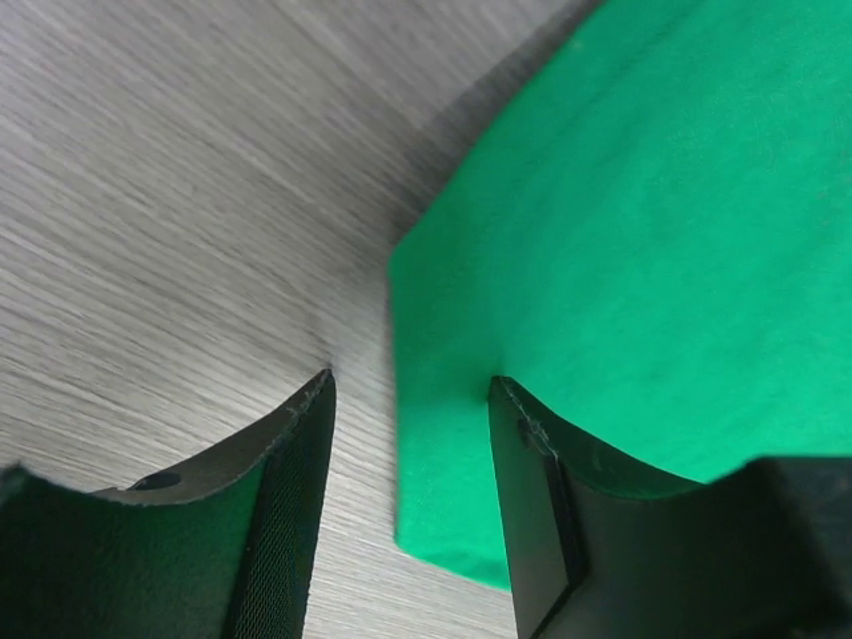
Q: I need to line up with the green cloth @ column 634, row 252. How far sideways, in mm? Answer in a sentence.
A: For the fingers to line up with the green cloth @ column 634, row 252, the hand should shift 61 millimetres right.
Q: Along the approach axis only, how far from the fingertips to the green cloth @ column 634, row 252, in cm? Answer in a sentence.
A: Looking down the gripper's axis, the fingertips are behind the green cloth @ column 634, row 252 by 2.5 centimetres.
